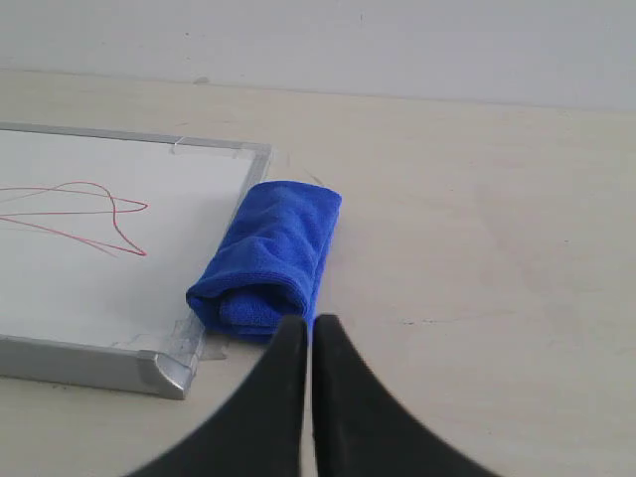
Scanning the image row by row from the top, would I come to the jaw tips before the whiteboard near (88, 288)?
No.
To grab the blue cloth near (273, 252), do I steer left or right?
Left.
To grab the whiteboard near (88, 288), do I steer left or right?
Left.
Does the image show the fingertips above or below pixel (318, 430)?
Above.
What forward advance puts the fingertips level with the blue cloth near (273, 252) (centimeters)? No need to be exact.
About 20 cm.
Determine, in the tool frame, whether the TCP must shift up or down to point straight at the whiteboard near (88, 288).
Down.
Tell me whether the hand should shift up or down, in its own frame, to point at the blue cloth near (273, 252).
Down.
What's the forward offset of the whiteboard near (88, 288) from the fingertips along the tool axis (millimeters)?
About 223 mm.
